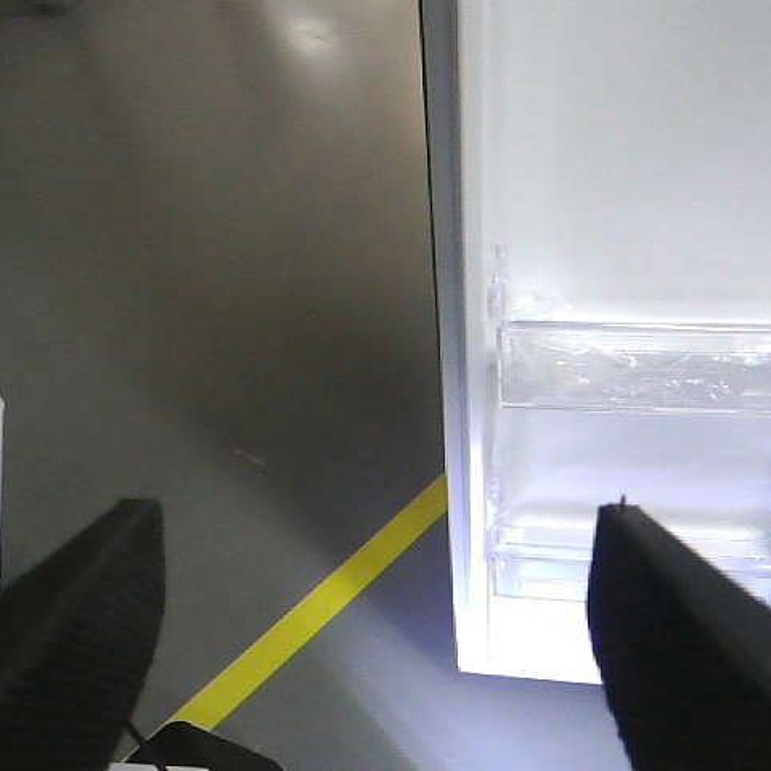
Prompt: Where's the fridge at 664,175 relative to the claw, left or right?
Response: right

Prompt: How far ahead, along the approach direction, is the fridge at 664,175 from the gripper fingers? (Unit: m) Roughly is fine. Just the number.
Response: 0.40

